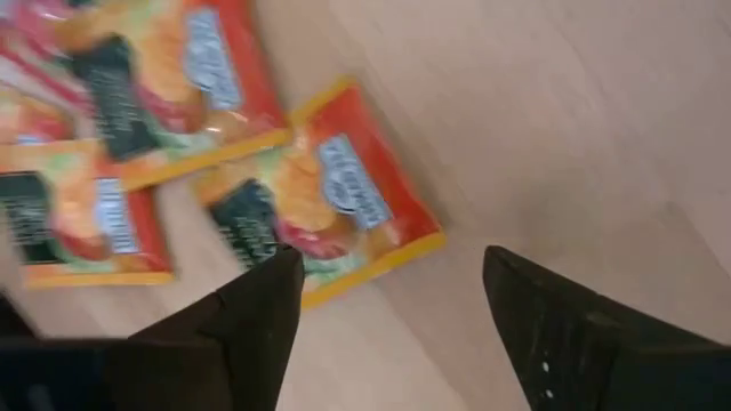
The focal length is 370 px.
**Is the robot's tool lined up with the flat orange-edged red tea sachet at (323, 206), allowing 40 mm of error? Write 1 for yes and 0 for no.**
1

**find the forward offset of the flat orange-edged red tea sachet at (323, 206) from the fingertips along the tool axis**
1.2 in

